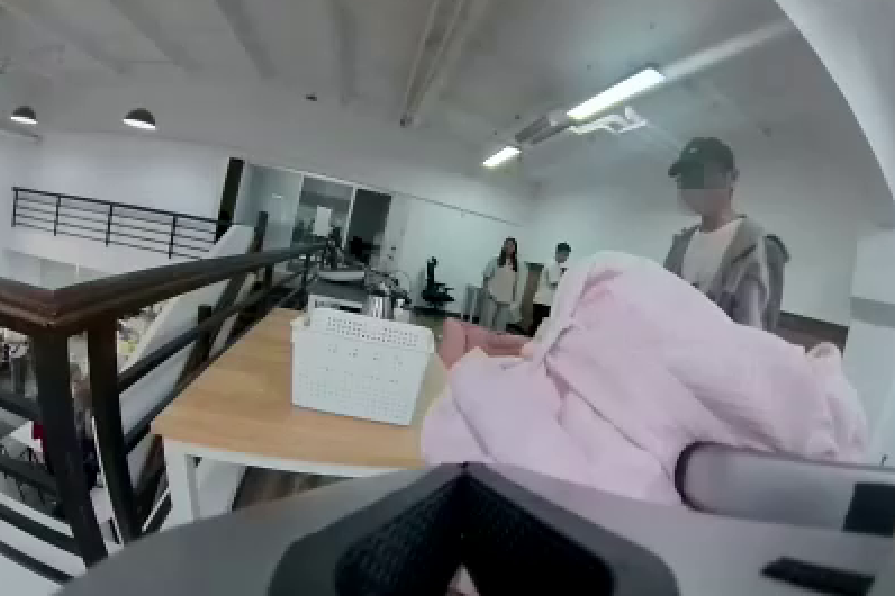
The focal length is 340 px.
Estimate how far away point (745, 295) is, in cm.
77.9
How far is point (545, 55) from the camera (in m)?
3.028
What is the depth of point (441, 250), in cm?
656.2
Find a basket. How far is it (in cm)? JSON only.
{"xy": [354, 365], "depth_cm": 77.8}
